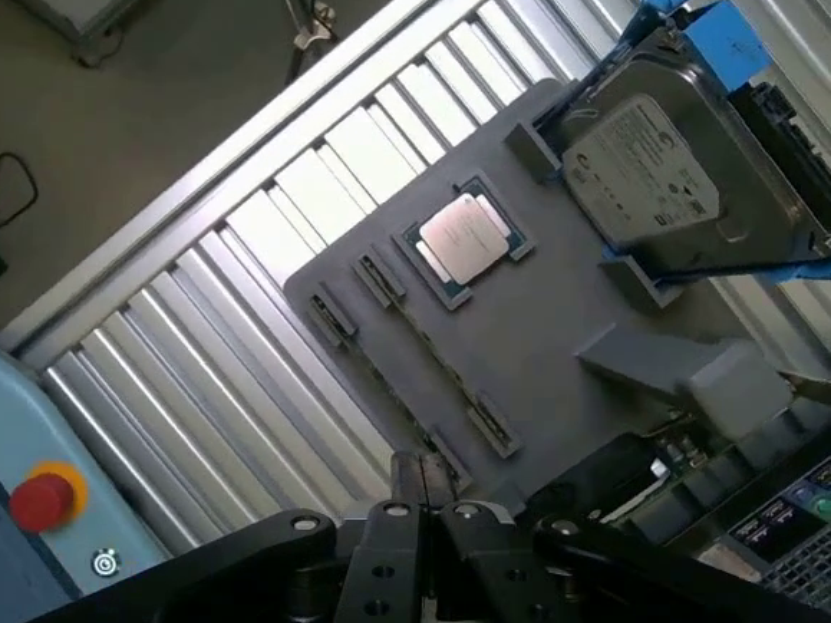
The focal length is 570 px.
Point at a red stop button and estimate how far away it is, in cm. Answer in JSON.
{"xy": [42, 503], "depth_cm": 29.8}
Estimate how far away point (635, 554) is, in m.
0.095
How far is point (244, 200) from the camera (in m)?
0.352
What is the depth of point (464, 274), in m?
0.325
